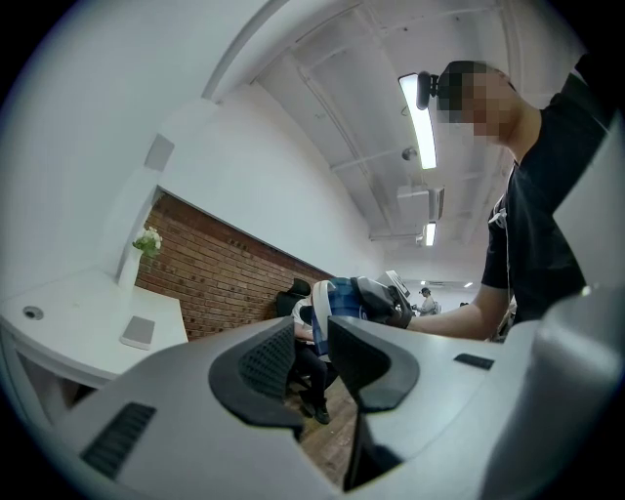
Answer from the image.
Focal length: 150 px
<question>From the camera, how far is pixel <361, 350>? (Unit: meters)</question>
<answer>The depth is 0.073 m.</answer>
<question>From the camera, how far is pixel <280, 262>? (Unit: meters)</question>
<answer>The depth is 1.610 m.</answer>
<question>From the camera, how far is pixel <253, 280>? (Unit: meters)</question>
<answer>The depth is 1.348 m.</answer>
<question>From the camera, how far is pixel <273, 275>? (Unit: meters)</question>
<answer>The depth is 1.539 m.</answer>
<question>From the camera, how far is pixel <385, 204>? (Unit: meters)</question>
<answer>The depth is 2.818 m.</answer>
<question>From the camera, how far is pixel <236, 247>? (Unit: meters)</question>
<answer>The depth is 1.218 m.</answer>
